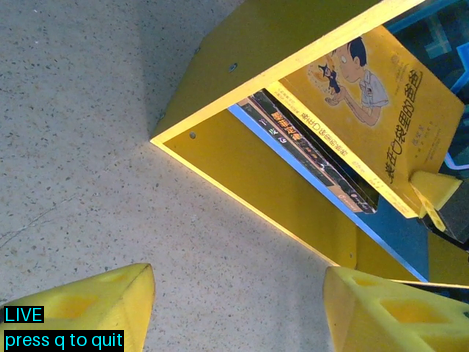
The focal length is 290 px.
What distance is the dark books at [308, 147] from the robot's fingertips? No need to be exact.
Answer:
19 cm
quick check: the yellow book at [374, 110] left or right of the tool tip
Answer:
right
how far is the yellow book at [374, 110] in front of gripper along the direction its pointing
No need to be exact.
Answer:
21 cm
